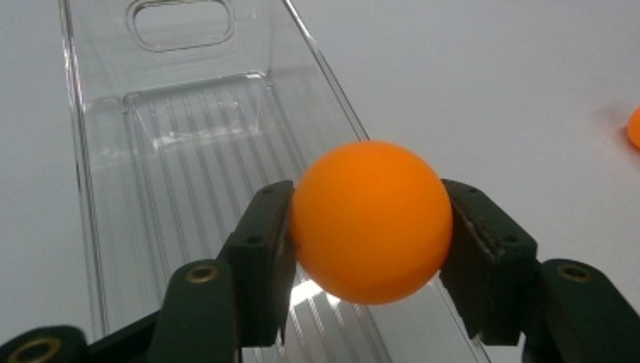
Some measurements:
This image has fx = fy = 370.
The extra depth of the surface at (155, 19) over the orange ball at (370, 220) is 19.9 centimeters.
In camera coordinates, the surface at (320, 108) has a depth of 24.9 centimeters.
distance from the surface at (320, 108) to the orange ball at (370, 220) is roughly 18.9 centimeters
